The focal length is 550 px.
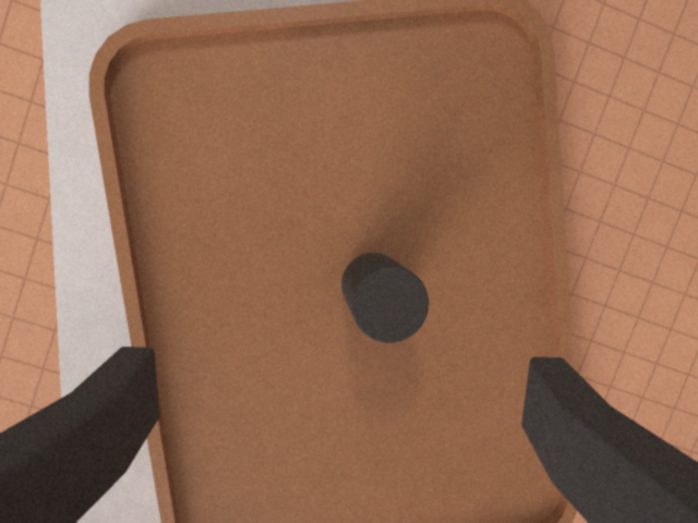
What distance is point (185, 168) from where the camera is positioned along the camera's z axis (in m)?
0.240

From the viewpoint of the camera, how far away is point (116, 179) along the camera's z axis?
0.231 m

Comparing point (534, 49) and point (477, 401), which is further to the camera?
point (477, 401)

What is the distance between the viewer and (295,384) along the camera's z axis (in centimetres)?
25.6

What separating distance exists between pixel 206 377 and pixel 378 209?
0.110m

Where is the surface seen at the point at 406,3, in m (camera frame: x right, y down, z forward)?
(0.024, -0.109, 0.234)

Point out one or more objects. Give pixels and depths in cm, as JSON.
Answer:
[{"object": "cylinder", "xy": [384, 298], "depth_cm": 20.5}, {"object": "tray", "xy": [274, 227], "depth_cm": 24.7}]

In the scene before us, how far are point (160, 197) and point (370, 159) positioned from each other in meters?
0.093

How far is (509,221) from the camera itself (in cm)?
25.6

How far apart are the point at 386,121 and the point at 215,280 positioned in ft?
0.342

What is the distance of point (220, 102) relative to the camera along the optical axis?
23.8cm

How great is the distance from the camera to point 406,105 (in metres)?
0.246

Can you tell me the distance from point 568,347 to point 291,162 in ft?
0.505

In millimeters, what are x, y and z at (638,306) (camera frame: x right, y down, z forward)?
(142, 22, 271)

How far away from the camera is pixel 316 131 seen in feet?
0.799

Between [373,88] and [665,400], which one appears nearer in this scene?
[373,88]

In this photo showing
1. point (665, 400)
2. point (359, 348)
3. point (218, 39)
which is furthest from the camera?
point (665, 400)

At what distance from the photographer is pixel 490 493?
0.892 ft
